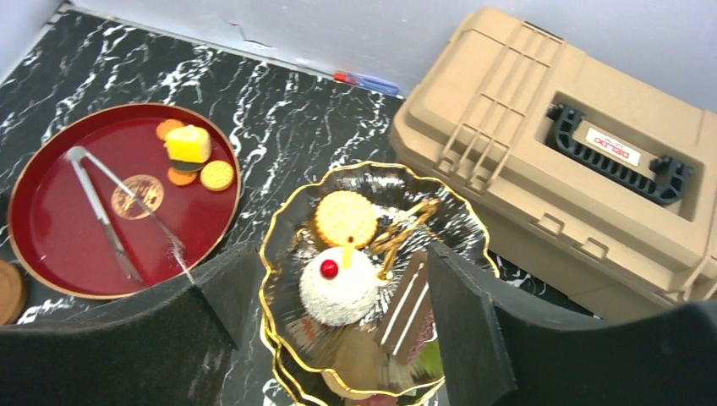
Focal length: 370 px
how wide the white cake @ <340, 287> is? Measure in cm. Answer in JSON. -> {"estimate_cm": 5.7}
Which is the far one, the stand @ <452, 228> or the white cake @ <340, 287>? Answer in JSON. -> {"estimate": "stand"}
